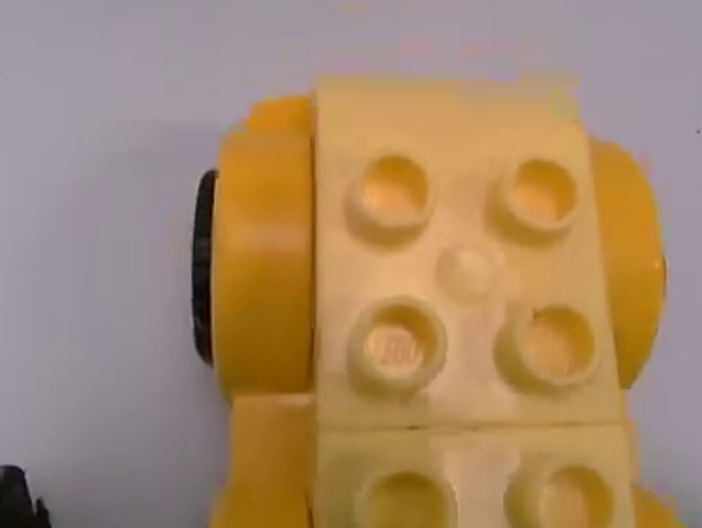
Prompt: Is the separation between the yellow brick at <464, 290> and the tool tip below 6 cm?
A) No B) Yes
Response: B

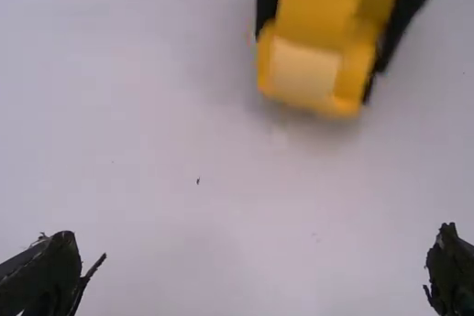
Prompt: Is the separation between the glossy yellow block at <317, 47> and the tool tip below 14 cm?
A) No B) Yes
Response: B

